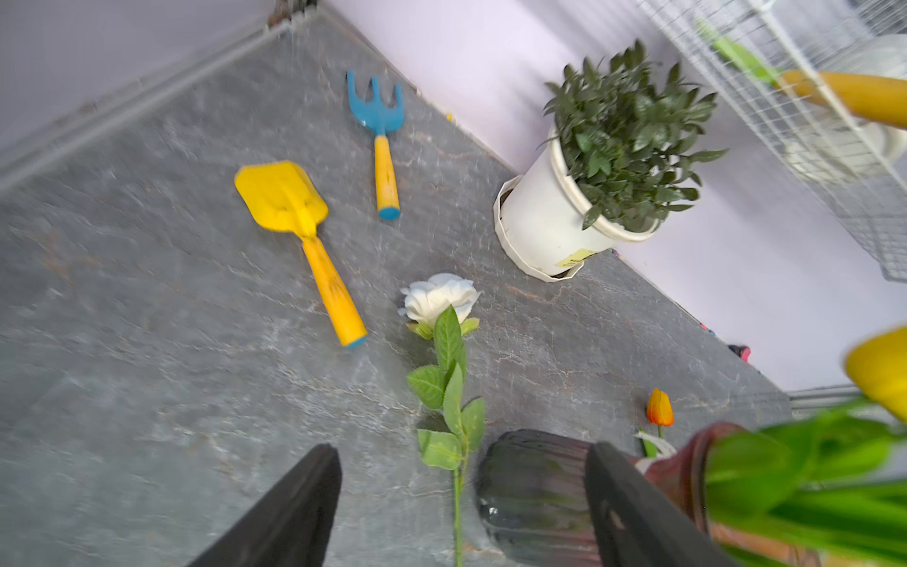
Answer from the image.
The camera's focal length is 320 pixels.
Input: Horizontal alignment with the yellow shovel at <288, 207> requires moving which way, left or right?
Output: left
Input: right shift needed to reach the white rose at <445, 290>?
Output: no
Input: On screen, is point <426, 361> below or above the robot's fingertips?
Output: above
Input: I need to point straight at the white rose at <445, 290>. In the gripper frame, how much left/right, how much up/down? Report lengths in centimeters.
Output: left: 1.1 centimeters, then down: 6.0 centimeters
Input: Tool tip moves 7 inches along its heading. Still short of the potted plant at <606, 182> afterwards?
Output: yes
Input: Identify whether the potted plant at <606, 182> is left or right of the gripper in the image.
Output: right
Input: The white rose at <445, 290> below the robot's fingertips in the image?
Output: no
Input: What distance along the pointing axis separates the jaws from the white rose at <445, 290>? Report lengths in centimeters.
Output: about 20.7 centimeters
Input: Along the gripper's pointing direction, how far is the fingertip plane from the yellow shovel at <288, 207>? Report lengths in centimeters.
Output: about 23.7 centimeters
